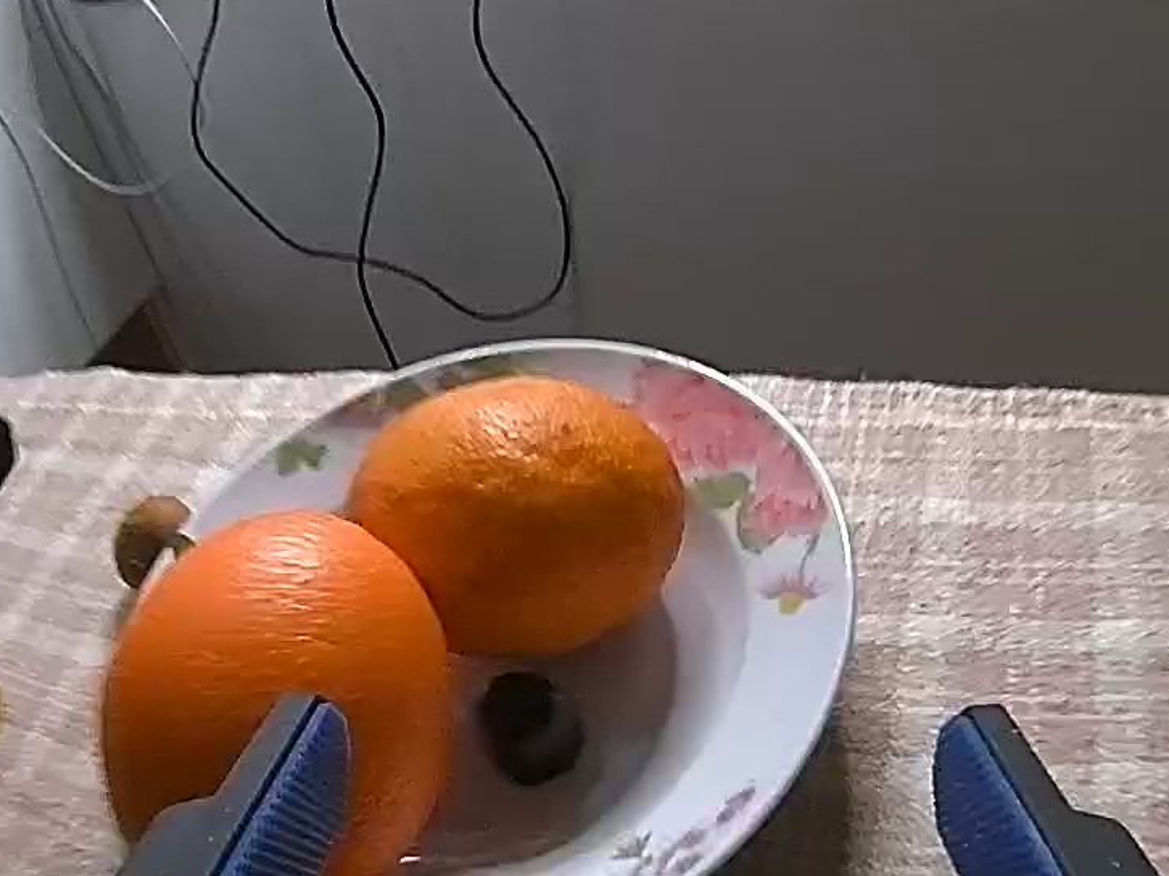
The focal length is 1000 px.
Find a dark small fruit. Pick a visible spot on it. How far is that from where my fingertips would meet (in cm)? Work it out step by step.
Where the fingertips would meet: pixel (641, 728), depth ≈ 12.9 cm
Dark small fruit: pixel (532, 730), depth ≈ 19.8 cm
Forward = object depth - fingertip depth = 19.8 - 12.9 = 6.9 cm
Right of the fingertips ≈ -2.2 cm
Down from the fingertips ≈ 2.0 cm
Distance = sqrt(forward^2 + right^2 + down^2) = sqrt(6.9^2 + (-2.2)^2 + 2.0^2) = 7.5 cm
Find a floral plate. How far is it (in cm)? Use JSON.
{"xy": [710, 701], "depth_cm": 20.5}
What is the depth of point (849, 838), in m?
0.189
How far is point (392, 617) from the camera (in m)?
0.163
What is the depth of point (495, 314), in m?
0.674
